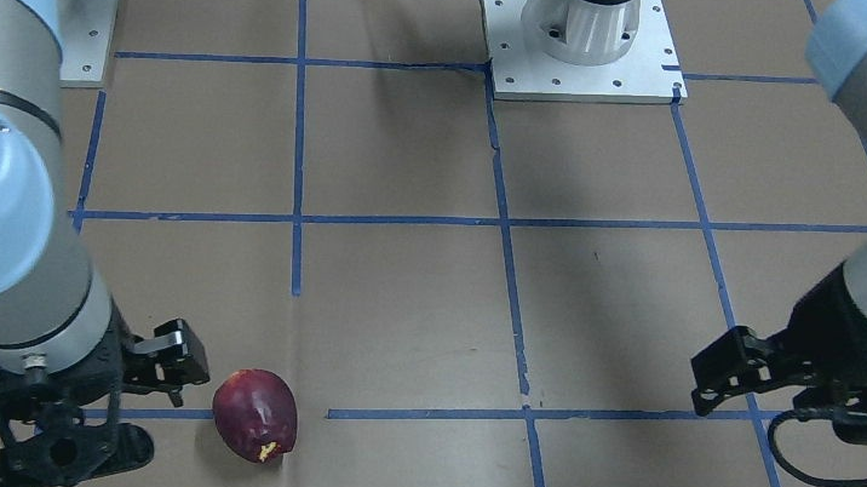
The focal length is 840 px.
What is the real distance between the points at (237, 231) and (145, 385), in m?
0.407
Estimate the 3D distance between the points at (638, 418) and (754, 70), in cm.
54.9
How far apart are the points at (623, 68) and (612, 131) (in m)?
0.101
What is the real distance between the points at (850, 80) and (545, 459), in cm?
45.7
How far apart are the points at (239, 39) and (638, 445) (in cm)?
70.0
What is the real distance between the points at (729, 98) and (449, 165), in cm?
38.8
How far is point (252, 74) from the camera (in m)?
1.080
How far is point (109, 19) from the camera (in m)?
1.100
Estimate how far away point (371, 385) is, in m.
0.866
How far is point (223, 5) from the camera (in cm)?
114.3
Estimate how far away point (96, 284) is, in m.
0.453
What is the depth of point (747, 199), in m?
1.014
